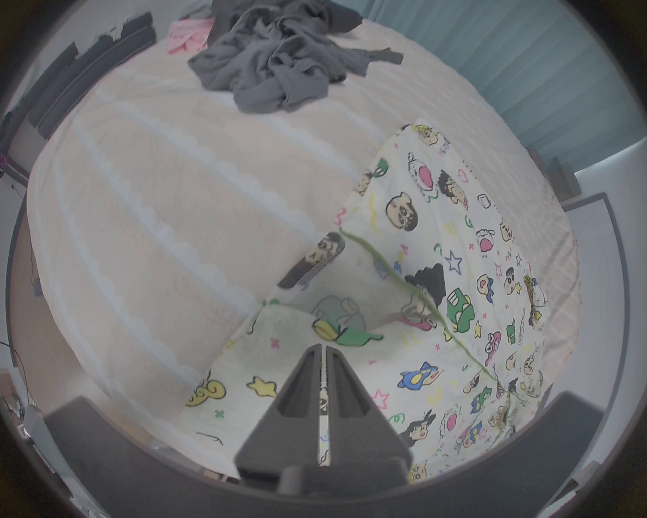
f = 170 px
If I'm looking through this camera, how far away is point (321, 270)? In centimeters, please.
13.4cm
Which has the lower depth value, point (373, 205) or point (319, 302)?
point (319, 302)
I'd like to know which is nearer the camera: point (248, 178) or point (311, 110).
point (248, 178)
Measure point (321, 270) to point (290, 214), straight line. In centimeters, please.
5.2cm
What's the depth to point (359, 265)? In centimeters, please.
14.1cm
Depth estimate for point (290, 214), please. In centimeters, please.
13.8cm
